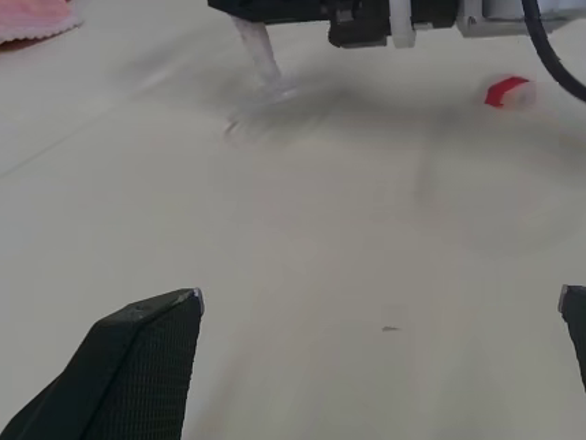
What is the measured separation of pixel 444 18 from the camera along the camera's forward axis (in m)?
0.293

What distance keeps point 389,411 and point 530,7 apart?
20.1cm

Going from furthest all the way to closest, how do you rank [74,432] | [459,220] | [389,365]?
[459,220]
[389,365]
[74,432]

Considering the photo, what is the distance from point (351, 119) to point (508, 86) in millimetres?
118

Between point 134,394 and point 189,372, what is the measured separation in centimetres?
2.4

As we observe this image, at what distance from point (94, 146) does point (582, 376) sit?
12.44 inches

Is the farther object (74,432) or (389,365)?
(389,365)

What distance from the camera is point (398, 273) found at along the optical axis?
0.809ft

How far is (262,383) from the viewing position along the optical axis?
19.9 centimetres

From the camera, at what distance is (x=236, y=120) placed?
14.59 inches

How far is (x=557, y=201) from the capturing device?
291 mm

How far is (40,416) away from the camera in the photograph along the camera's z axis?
0.063 metres

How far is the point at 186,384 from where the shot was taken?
93 mm

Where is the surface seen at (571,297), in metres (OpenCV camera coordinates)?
(0.052, 0.014, 0.096)

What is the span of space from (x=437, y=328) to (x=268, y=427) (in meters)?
0.081

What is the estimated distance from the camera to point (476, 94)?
39.8 cm

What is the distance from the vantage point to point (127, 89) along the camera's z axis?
1.353ft

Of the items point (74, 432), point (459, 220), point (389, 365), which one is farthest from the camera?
point (459, 220)

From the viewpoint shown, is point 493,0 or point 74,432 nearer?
point 74,432

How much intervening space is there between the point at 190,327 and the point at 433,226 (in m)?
0.200

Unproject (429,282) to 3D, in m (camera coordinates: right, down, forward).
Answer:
(0.062, 0.028, 0.241)

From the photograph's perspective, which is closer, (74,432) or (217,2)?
(74,432)

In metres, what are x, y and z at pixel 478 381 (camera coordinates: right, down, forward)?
(0.070, 0.061, 0.195)
